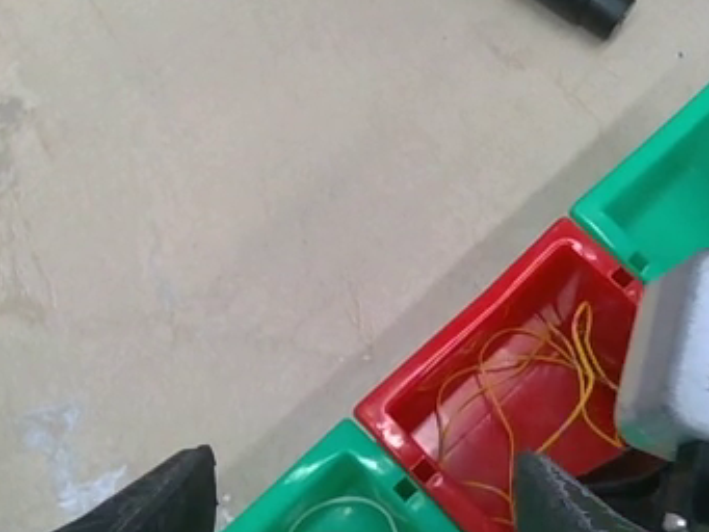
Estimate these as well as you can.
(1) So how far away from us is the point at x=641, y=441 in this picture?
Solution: 161 mm.
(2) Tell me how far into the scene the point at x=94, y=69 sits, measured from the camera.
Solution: 442 mm.
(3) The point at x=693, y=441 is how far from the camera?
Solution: 147 mm.
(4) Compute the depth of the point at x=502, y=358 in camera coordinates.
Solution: 381 mm.
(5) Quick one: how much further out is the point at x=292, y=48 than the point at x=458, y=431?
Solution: 80 mm.
